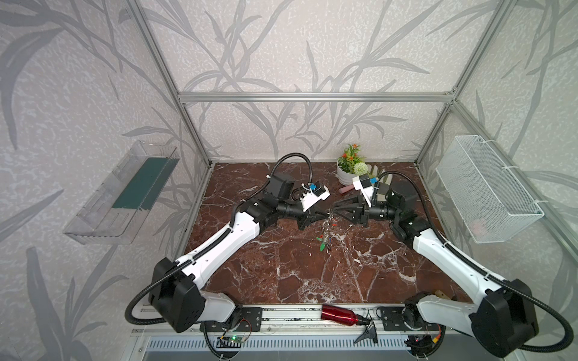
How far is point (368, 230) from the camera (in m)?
0.978
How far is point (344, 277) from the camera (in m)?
0.846
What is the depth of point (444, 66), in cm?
89.9
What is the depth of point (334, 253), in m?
0.908
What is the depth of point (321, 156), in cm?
126.8
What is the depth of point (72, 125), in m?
0.547
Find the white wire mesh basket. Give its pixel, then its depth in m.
(492, 209), 0.781 m
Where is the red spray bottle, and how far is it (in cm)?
(337, 315), 72.7 cm
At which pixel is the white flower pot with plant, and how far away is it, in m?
(350, 165), 1.030 m
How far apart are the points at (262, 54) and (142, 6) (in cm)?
40.3
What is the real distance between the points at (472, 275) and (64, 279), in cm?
91.9
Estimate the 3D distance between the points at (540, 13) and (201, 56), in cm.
110.6
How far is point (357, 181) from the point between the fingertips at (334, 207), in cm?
12.0
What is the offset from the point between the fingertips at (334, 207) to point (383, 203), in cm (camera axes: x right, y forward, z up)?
14.4, -2.3, 1.6
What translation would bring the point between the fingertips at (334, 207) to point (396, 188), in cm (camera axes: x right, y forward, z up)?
15.5, -9.0, 6.4
